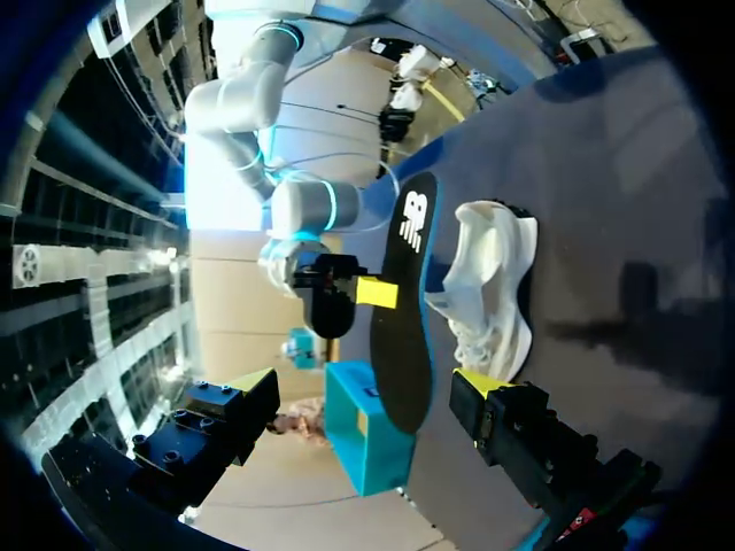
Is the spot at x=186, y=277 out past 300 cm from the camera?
yes
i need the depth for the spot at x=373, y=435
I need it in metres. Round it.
about 0.47 m
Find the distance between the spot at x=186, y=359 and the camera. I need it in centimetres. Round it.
about 458 cm
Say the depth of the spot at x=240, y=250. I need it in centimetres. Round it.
about 206 cm
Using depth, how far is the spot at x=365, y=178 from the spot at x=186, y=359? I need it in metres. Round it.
about 5.80 m
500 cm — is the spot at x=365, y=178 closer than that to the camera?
yes
